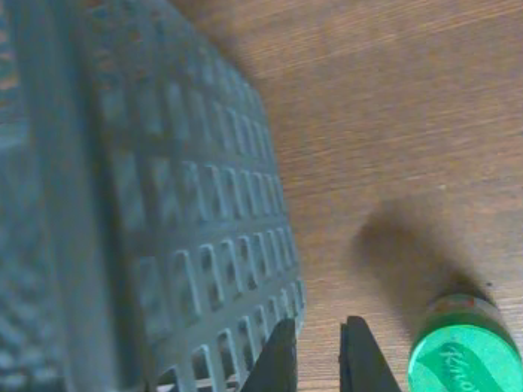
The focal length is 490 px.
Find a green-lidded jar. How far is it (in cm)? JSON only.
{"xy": [465, 373], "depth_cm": 27.1}
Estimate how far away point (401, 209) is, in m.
0.366
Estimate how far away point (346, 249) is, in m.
0.375
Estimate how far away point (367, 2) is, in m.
0.380
